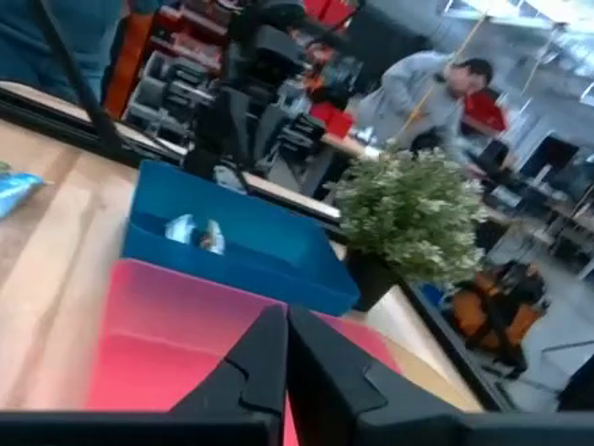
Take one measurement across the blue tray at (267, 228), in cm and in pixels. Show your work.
Real span ≈ 26.0 cm
Edge pixels: (133, 207), (343, 266)
Apparent span = sqrt((343 - 133)^2 + (266 - 207)^2) = 218 px
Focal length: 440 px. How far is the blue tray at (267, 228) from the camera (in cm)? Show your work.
Depth = focal length * real span / apparent span = 440 * 26.0 / 218 = 52.5 cm
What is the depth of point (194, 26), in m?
2.098
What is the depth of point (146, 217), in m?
0.537
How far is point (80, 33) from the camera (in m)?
1.216
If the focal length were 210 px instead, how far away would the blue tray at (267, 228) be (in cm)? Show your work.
Depth = focal length * real span / apparent span = 210 * 26.0 / 218 = 25.0 cm
